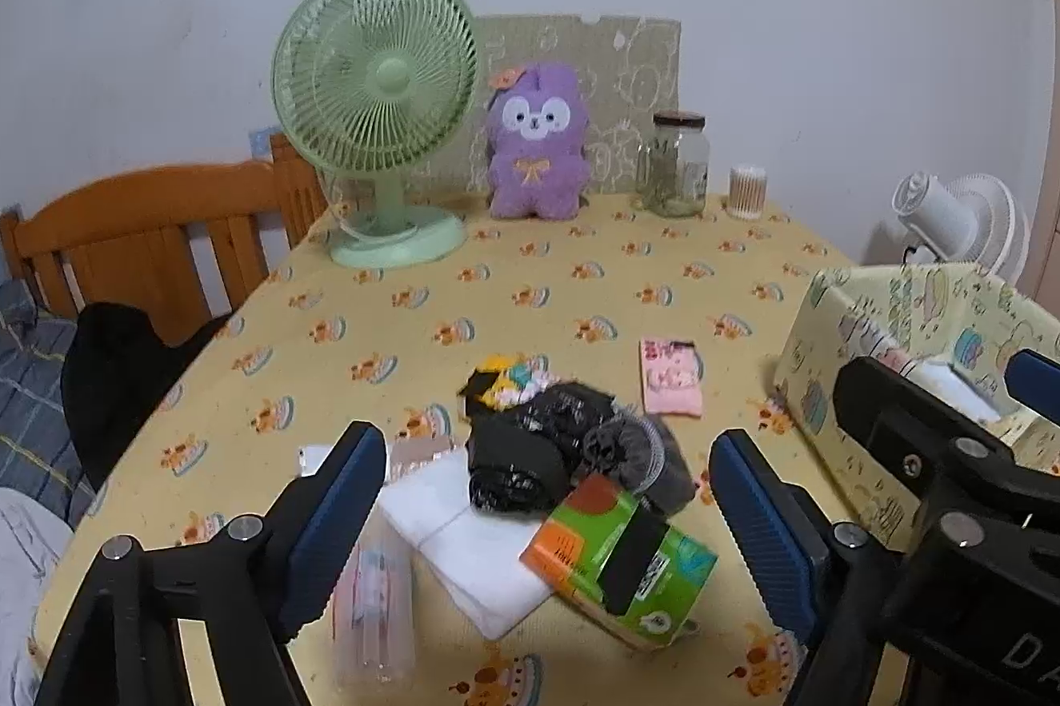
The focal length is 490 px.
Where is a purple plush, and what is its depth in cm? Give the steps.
Location: (536, 121)
Edge pixels: (491, 143), (583, 140)
Size in the image = √((583 − 491)² + (143 − 140)²) = 92 px
True size ≈ 12.5 cm
Distance from the camera = focal length × true size ÷ size in the image = 490 × 12.5 ÷ 92 = 66.6 cm
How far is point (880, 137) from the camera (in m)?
0.733
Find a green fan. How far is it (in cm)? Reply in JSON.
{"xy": [376, 60], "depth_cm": 39.8}
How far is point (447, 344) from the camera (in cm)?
39.6
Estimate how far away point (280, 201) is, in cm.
69.3
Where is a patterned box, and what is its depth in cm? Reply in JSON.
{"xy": [962, 317], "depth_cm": 29.0}
